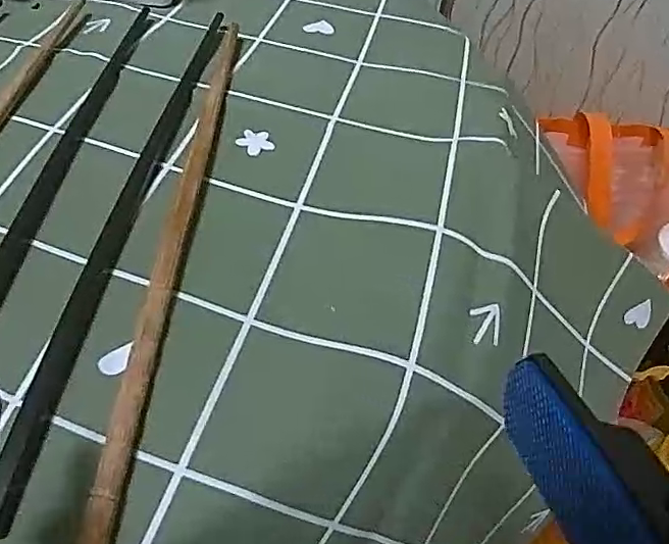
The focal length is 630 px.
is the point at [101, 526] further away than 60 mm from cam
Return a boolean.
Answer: true
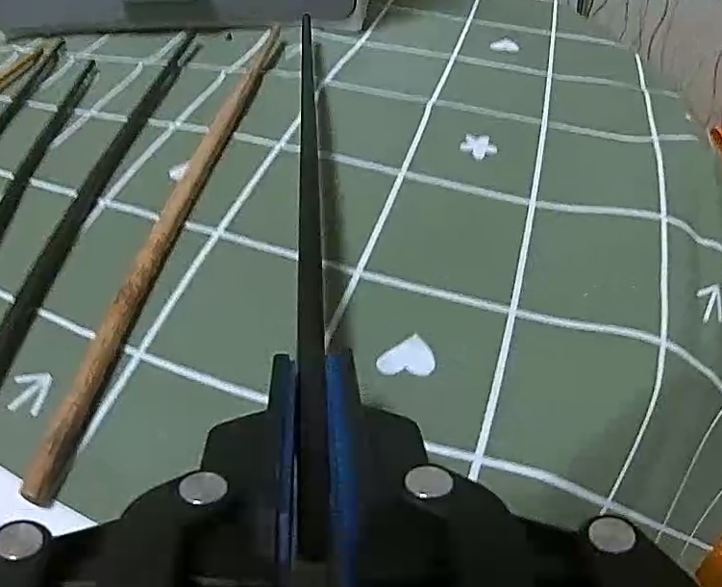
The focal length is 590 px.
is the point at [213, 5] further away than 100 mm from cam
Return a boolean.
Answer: true
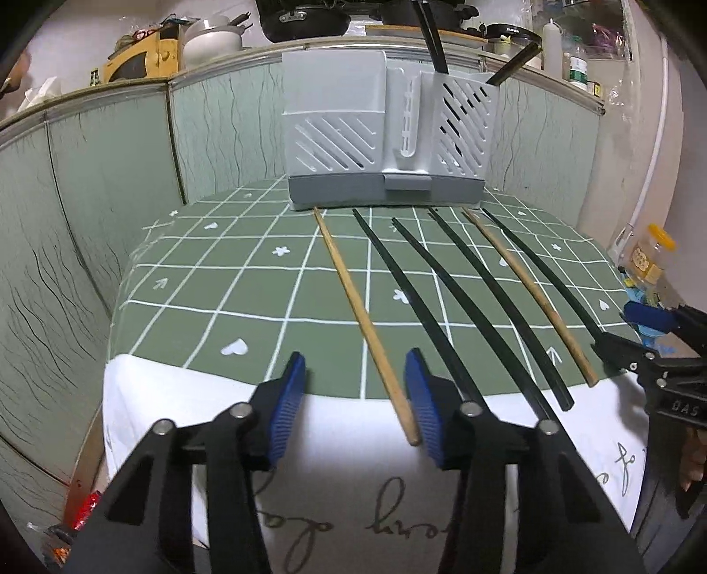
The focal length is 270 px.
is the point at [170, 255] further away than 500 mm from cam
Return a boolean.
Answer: false
